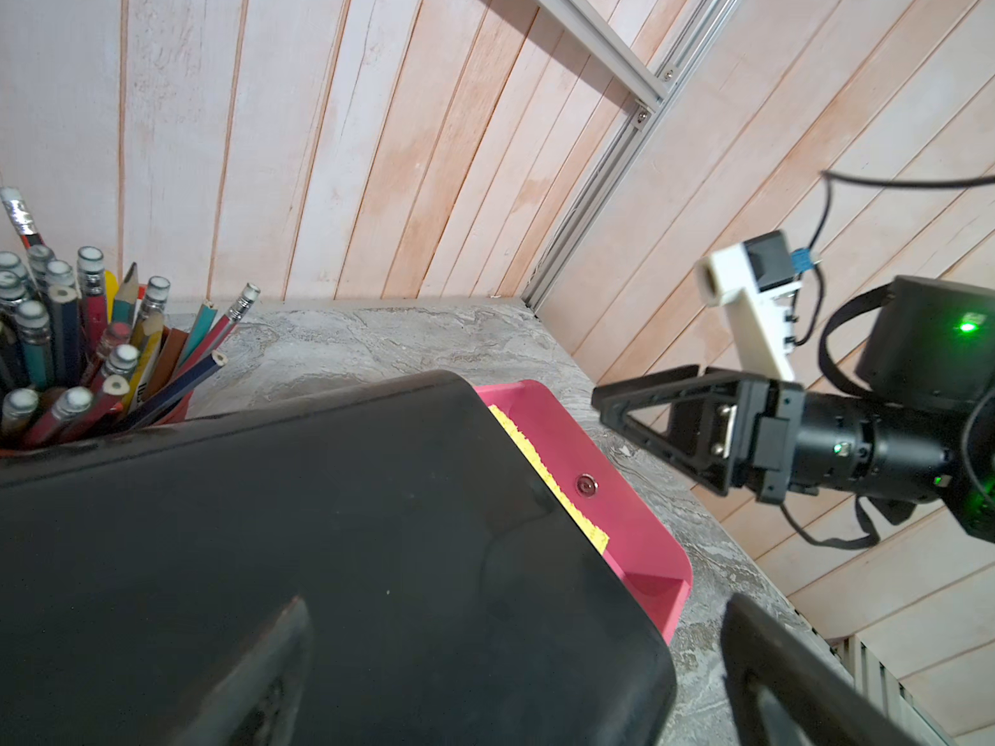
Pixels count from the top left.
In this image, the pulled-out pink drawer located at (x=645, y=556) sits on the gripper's right.
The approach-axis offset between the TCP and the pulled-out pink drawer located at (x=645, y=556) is 15.3 cm.
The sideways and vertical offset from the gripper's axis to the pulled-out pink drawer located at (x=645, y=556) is 9.3 cm right and 15.7 cm down.
